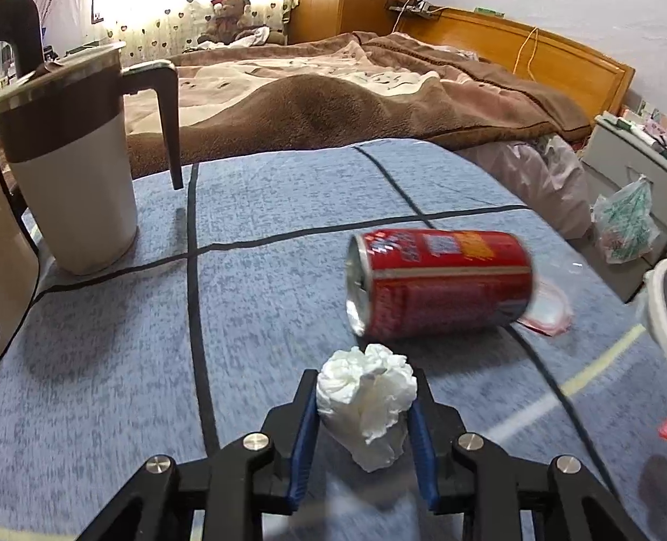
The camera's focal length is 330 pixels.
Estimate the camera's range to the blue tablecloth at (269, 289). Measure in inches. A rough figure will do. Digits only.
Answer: 7
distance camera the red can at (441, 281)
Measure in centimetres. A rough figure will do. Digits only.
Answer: 13
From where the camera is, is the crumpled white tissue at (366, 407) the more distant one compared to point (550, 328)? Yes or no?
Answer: no
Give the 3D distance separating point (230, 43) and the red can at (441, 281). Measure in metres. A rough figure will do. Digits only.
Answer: 2.48
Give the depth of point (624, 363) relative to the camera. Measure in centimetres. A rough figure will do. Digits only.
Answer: 15
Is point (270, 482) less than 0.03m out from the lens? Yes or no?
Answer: no
